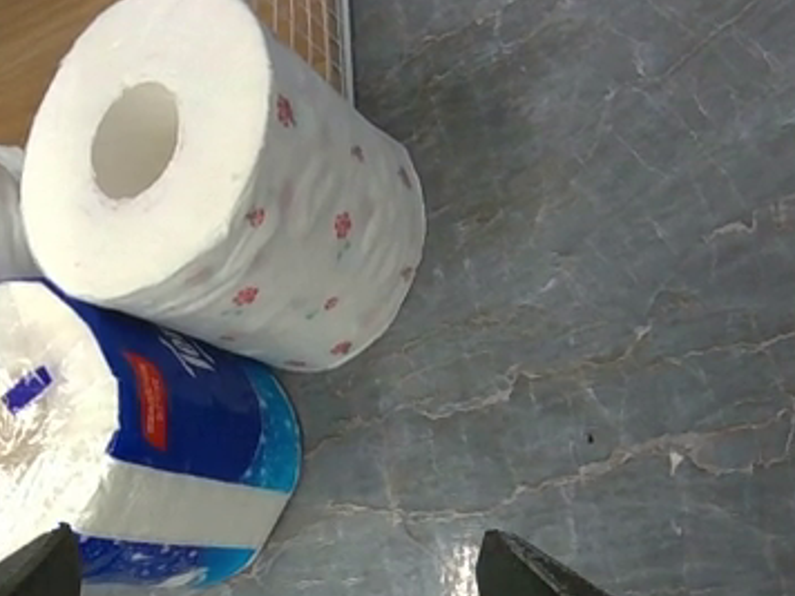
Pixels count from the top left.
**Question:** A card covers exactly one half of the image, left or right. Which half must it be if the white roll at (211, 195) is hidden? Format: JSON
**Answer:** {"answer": "left"}

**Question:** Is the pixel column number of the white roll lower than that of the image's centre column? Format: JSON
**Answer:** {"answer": "yes"}

